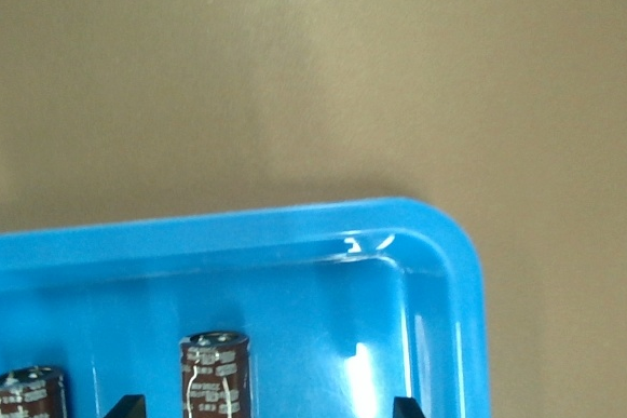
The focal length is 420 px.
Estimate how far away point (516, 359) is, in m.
0.202
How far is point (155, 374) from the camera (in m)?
0.196
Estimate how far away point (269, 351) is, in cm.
19.7
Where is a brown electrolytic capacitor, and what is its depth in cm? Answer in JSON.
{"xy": [217, 407], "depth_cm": 16.3}
